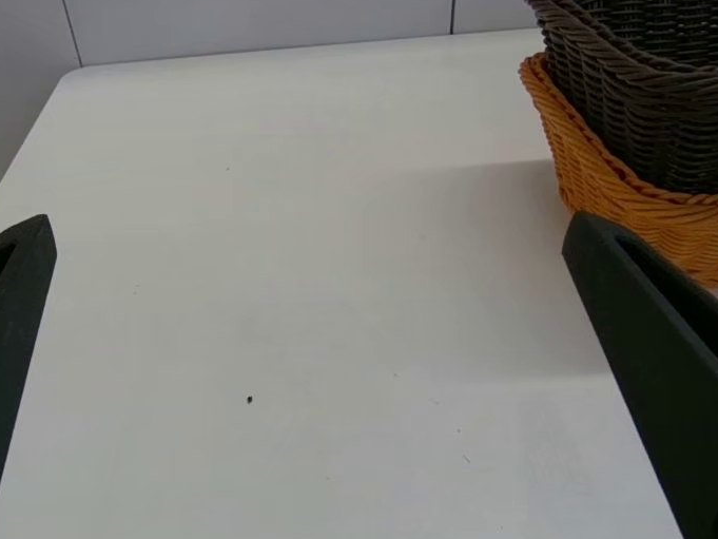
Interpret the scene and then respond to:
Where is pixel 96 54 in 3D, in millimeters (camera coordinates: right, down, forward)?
(-278, -228, 686)

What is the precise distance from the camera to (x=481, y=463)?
33.8 centimetres

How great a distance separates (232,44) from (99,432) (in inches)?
18.88

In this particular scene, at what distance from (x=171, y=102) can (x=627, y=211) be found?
0.42 meters

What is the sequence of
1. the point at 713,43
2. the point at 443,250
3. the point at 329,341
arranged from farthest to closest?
the point at 713,43 > the point at 443,250 > the point at 329,341

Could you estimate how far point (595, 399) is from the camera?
37.0 cm

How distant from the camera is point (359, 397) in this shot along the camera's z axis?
1.203 feet

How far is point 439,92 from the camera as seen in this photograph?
2.052 feet

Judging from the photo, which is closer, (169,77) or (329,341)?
(329,341)

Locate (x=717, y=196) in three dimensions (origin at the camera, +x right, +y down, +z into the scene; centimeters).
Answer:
(17.3, -3.6, 35.6)

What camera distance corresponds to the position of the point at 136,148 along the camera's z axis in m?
0.56

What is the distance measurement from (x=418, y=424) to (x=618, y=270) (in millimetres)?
257

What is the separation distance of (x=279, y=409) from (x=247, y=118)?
318 millimetres

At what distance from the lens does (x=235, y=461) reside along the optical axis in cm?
33.5

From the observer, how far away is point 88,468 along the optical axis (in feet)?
1.08

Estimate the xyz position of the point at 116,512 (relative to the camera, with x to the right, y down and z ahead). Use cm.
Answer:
(-11.5, 11.6, 31.1)

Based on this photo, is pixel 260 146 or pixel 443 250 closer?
pixel 443 250

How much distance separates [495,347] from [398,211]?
0.14 meters

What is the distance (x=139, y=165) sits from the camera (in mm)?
541

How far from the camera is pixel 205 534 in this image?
305 mm

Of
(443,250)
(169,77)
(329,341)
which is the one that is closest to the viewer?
(329,341)

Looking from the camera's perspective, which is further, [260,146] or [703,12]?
[260,146]

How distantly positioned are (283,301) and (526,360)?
0.477 ft
